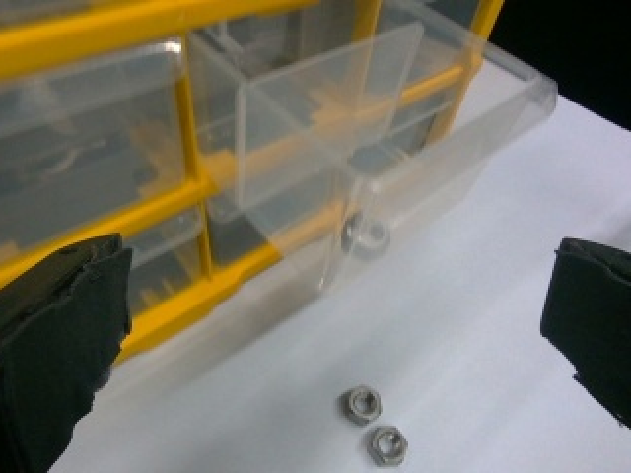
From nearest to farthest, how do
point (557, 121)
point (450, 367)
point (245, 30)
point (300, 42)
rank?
point (245, 30) → point (300, 42) → point (450, 367) → point (557, 121)

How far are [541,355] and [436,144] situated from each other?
25.2cm

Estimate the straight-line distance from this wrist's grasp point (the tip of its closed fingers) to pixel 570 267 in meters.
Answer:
0.054

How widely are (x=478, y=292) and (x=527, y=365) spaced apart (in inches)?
2.55

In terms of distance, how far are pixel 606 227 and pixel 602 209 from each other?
25 mm

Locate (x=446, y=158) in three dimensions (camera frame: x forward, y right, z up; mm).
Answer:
(149, 45, 27)

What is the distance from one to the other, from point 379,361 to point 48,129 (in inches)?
9.71

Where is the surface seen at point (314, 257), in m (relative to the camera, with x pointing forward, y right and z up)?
(0.185, -0.001, -0.009)

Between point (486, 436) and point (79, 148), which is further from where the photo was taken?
point (486, 436)

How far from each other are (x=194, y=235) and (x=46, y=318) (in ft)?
0.614

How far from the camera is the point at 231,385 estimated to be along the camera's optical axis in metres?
0.282

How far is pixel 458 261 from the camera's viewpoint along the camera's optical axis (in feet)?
1.228

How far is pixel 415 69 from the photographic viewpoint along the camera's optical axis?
0.236m

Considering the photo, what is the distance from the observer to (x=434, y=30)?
0.704ft

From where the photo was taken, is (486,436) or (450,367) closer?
(486,436)

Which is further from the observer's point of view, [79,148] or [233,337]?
[233,337]

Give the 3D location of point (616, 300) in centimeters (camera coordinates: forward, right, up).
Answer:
(7.5, 5.2, -1.1)

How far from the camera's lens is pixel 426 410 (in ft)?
0.950

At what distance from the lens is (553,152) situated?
48.8 centimetres

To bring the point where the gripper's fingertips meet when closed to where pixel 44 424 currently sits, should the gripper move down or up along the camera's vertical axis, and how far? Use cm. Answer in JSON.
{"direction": "down", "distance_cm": 2.0}

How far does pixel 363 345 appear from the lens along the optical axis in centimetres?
31.3

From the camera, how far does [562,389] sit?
31.2cm

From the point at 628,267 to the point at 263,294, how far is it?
27.3 cm

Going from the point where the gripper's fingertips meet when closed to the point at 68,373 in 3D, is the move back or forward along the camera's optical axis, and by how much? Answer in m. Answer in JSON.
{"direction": "back", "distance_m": 0.047}

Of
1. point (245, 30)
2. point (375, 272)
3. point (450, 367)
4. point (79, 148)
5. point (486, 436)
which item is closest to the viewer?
point (79, 148)

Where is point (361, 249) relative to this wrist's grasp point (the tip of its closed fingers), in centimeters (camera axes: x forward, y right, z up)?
(5.7, 1.4, 0.2)

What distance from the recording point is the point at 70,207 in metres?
0.188
